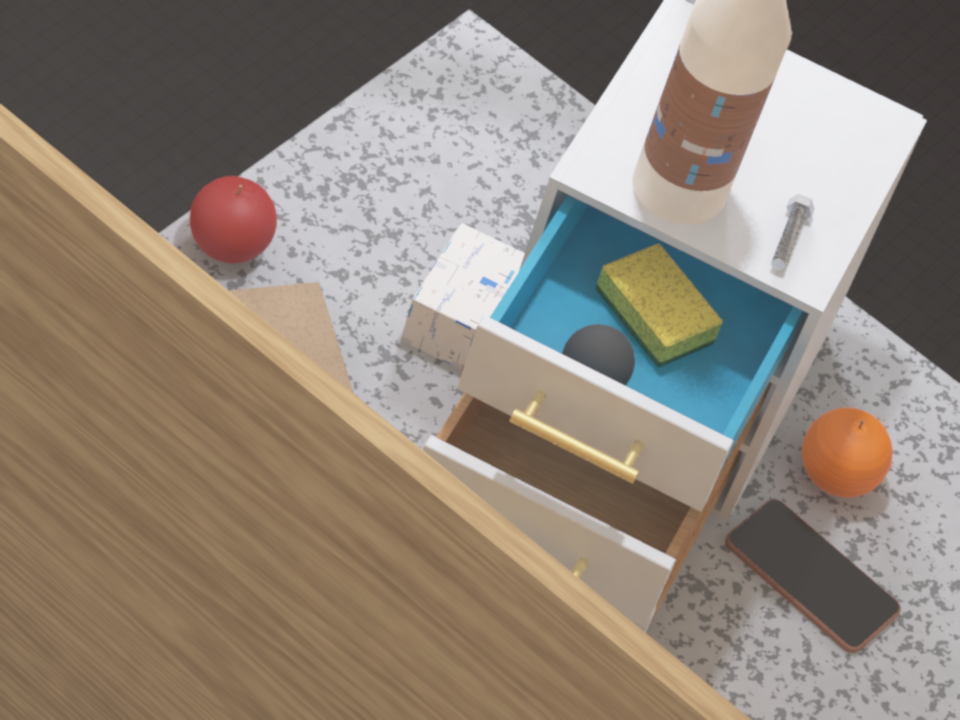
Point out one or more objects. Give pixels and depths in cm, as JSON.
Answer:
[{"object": "box", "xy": [460, 294], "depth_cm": 267.0}, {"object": "bolt", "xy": [788, 238], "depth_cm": 245.0}]

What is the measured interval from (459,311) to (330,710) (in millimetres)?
578

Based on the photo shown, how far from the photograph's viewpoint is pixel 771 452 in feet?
8.88

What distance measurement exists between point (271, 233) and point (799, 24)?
180.6cm

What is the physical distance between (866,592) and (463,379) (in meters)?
0.43

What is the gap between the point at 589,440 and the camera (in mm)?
2404

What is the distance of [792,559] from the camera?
263.1 centimetres

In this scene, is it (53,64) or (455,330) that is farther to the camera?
(53,64)

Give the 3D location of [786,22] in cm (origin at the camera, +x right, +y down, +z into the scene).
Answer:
(22.4, -24.7, 232.2)

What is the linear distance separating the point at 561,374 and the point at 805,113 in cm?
34.9

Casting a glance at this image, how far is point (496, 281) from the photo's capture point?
268.7 cm

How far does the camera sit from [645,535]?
249.5 cm

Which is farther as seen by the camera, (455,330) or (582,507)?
(455,330)

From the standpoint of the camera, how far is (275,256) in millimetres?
2730

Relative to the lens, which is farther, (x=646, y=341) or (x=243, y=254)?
(x=243, y=254)

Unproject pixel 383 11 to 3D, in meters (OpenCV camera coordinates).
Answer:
(-0.128, -0.462, 4.206)

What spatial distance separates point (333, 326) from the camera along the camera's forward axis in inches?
106.13

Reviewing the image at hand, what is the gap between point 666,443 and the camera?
7.768 feet
